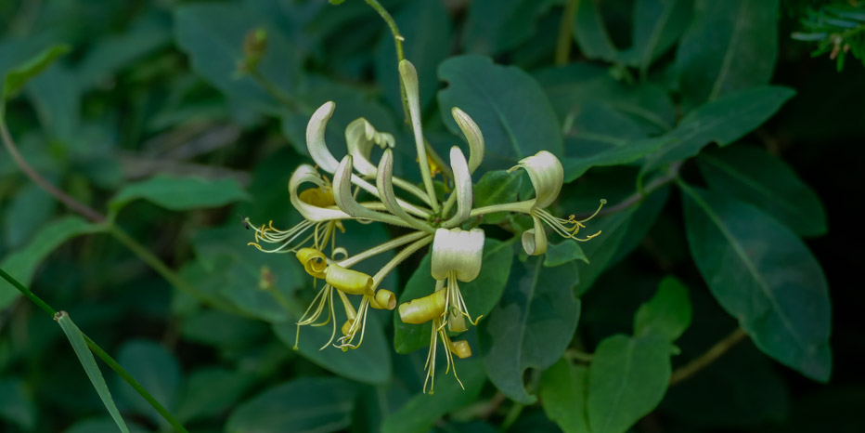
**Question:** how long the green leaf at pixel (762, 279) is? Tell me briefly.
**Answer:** At full length, the green leaf at pixel (762, 279) measures close to 2.4 inches.

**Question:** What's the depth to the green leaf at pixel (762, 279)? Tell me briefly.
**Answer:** The camera is separated from the green leaf at pixel (762, 279) by 10.4 inches.

